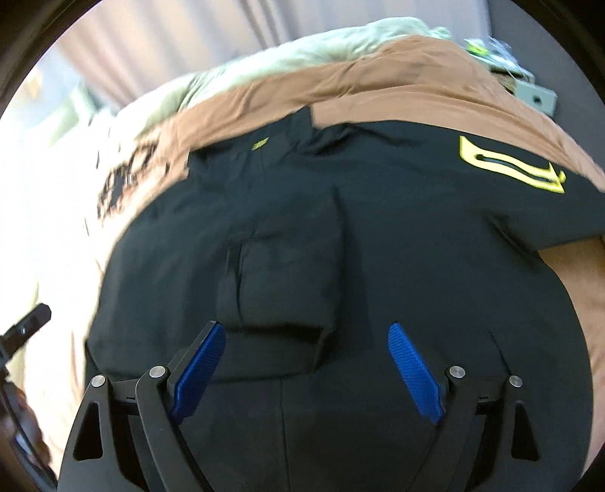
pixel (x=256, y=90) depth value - 44.2cm
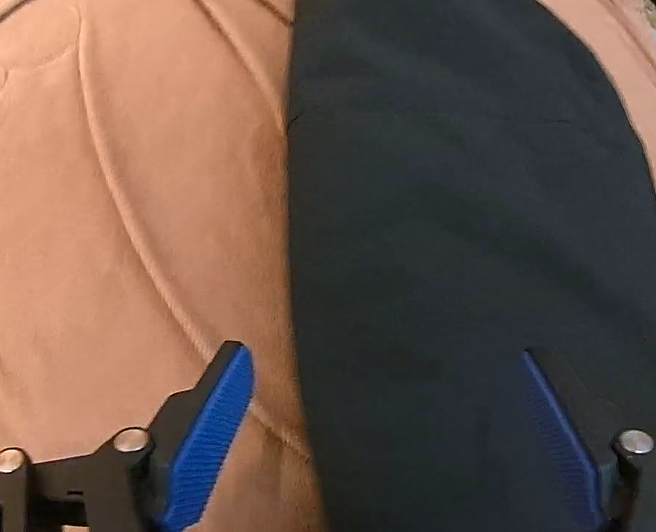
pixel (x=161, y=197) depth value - 19.9cm
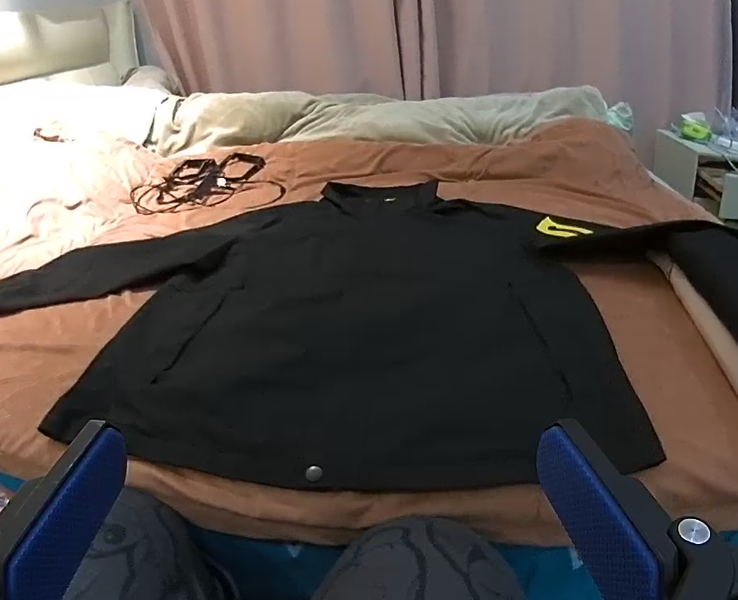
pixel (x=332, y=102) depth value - 151.5cm
